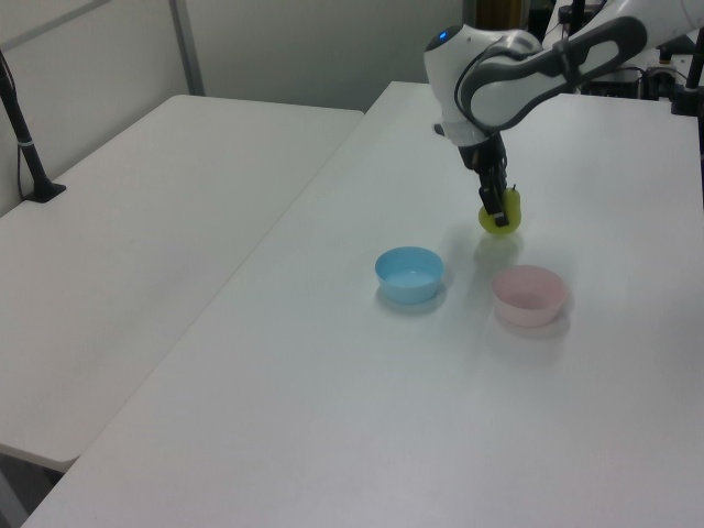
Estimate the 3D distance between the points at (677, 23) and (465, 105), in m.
0.291
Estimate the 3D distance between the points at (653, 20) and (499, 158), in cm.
33.9
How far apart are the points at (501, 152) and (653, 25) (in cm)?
32.8
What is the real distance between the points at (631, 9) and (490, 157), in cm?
33.5
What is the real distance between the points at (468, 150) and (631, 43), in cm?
32.7
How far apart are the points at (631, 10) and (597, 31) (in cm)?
4.7
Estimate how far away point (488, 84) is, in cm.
95.0
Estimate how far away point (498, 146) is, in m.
1.135
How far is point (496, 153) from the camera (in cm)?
113.7
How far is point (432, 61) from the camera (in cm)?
105.0
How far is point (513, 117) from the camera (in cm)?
96.9
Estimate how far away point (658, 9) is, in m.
0.858
